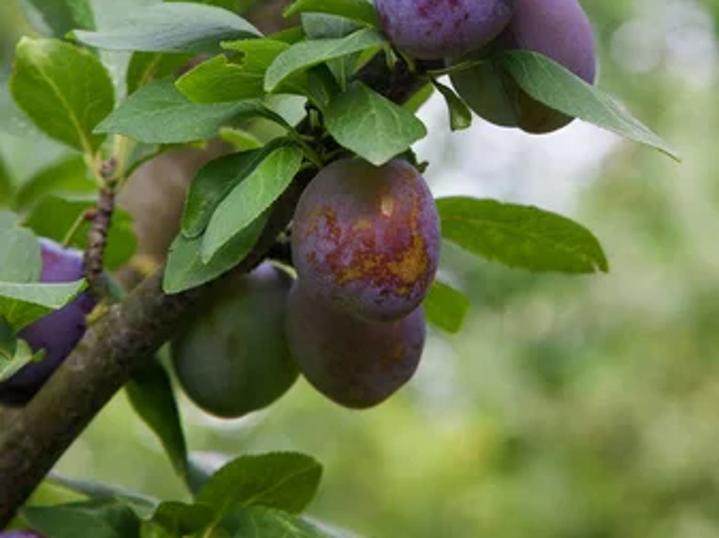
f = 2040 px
Give the depth of the thin twig at 101,231 relative to the camera. In millimeters, please. Number only.
Answer: 588
Find out if the green unripe plum at 237,346 is farther than 400 millimeters from the camera
Reply YES or NO.
Answer: YES
Going by depth from the camera, is point 331,276 the nearer one relative to point 242,370? Reply YES or NO.
Answer: YES
